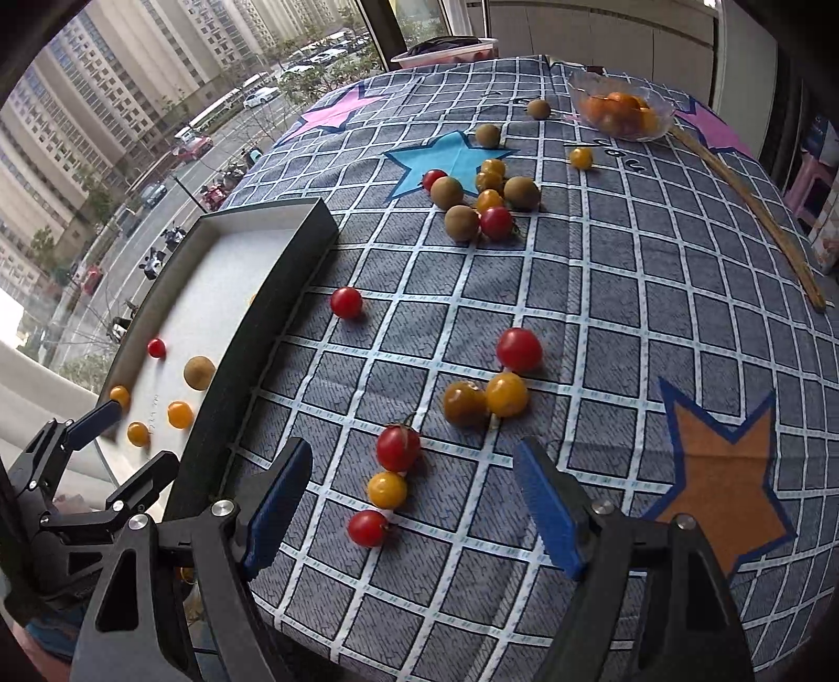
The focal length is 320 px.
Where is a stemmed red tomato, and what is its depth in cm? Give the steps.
Pixel: (398, 448)
Opposite edges: (377, 439), (418, 456)
Size in pixels = sqrt((418 - 377)^2 + (456 - 439)^2) = 44 px
True size ≈ 2.1 cm
Distance = focal length * true size / size in pixels = 320 * 2.1 / 44 = 15.3 cm
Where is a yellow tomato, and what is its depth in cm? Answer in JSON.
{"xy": [386, 490], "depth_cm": 14.5}
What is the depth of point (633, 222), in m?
0.184
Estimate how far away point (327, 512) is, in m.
0.161
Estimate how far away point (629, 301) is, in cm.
16.3
